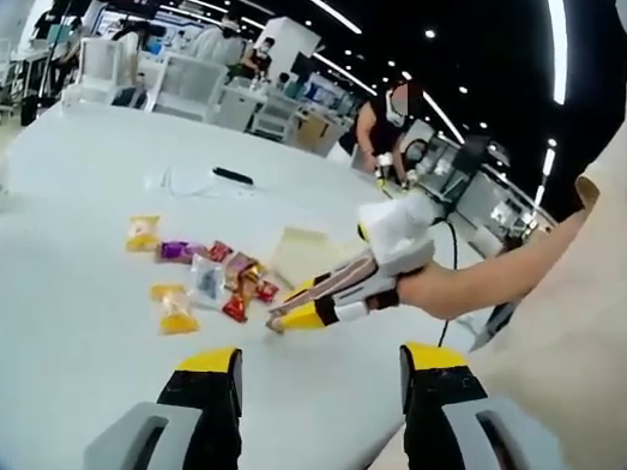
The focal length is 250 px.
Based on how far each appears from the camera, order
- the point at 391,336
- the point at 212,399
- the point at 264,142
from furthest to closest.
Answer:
the point at 264,142 → the point at 391,336 → the point at 212,399

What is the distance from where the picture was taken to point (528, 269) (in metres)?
0.218

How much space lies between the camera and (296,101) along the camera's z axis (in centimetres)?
294.6

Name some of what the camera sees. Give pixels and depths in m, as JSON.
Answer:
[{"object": "container", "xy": [309, 249], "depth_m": 0.548}]

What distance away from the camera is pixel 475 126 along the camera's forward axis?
171.19 inches

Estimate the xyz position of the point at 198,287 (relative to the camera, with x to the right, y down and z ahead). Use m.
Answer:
(-0.158, 0.072, 0.318)

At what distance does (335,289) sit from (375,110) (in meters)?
1.601

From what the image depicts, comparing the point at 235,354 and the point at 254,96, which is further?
the point at 254,96

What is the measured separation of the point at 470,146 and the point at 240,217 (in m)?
2.142

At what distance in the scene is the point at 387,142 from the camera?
1.560 metres

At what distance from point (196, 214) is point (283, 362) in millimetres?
326

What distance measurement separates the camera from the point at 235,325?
31.7 centimetres

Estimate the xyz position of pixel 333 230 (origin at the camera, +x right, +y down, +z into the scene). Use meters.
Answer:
(0.057, -0.012, 0.704)

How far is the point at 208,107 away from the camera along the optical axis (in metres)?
1.490

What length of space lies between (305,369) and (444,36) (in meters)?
4.308

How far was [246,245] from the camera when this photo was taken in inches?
18.40

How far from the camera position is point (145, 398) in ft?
0.577

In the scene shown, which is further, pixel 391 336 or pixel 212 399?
pixel 391 336
